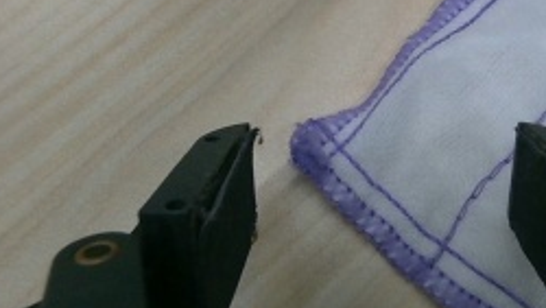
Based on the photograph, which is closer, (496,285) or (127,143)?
(496,285)

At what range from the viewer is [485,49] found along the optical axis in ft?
0.413

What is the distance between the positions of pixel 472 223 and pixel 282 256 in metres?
0.048

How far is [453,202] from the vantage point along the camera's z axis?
117 millimetres

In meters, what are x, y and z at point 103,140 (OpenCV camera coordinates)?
(-0.044, -0.004, 0.134)

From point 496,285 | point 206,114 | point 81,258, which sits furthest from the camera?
point 206,114

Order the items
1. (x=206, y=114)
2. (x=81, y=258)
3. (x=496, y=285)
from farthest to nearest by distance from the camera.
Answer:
(x=206, y=114)
(x=496, y=285)
(x=81, y=258)

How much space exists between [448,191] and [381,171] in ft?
0.060

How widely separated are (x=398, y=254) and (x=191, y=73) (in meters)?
0.074

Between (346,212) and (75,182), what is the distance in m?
0.070

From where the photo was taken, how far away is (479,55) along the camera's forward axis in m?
0.126

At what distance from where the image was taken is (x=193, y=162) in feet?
0.276

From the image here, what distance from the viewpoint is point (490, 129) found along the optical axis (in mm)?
120

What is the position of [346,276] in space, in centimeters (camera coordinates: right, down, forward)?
(1.8, 3.0, 11.7)

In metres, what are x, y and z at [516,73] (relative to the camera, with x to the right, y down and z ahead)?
(0.068, -0.022, 0.123)

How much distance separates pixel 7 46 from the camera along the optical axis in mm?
145

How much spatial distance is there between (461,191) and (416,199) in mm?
12

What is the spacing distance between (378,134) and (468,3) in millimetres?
49

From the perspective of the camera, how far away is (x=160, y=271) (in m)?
0.073

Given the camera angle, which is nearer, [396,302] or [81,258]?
[81,258]

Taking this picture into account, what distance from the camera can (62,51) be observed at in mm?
143

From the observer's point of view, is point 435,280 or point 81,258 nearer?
point 81,258

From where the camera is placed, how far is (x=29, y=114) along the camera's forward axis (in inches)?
5.47
